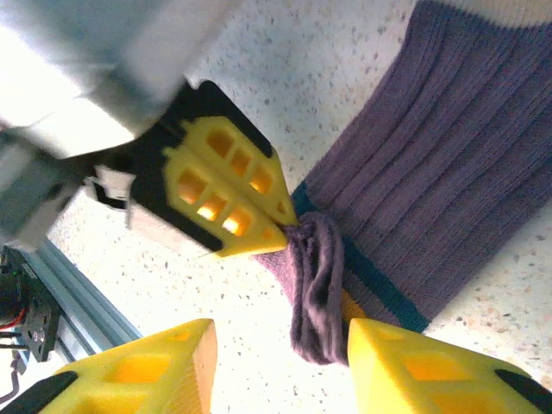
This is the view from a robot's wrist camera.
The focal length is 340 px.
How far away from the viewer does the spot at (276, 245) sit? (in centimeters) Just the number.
14

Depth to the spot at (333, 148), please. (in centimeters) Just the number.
17

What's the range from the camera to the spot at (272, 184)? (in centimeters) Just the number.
14

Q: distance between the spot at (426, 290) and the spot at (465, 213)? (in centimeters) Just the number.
3

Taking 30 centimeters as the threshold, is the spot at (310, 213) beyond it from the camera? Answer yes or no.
no

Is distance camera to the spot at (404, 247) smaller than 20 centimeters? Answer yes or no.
yes

